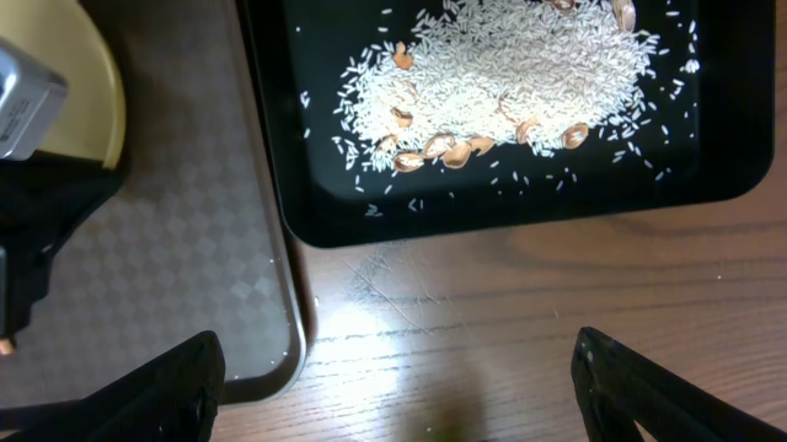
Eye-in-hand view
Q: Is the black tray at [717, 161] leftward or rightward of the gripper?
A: Easy: right.
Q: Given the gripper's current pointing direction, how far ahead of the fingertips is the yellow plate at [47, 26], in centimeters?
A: 21.6 cm forward.
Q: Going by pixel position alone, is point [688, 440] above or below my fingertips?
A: Point [688, 440] appears below the fingertips in the image.
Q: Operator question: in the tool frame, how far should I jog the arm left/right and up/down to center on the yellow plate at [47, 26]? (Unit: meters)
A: Move the gripper 0.227 m to the left and 0.078 m up.
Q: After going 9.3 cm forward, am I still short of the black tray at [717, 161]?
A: yes
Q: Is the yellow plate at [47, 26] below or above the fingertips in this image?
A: In the image, the yellow plate at [47, 26] is above the fingertips.
